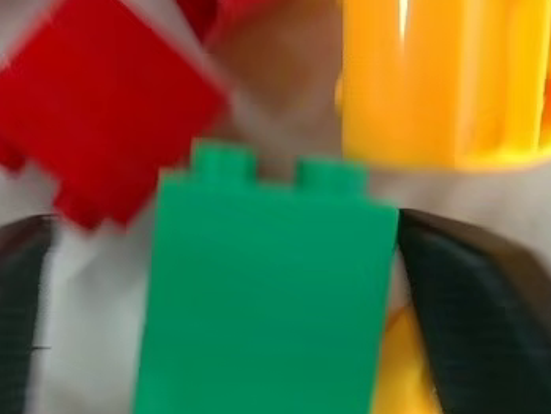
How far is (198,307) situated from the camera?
8.8 cm

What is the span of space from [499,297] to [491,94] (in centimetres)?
2.8

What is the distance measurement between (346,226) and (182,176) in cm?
2.4

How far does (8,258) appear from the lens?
7.5 centimetres

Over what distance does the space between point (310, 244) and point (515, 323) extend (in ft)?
0.09

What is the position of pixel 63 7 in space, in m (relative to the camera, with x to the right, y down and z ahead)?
(-0.032, -0.030, 0.089)

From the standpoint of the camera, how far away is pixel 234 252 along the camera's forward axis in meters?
0.09

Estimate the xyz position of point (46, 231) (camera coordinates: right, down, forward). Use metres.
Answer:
(-0.032, 0.004, 0.085)

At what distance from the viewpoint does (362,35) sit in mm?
89

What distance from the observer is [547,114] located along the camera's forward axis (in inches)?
3.81

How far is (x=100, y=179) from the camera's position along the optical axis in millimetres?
94

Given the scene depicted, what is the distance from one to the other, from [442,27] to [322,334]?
4.5 cm

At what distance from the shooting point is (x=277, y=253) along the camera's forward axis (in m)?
0.09

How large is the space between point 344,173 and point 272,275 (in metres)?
0.02

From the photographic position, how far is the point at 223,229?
0.09 metres

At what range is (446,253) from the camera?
83 mm

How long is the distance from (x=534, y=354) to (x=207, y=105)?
56 mm

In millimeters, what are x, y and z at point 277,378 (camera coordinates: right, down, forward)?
(0, 24, 91)
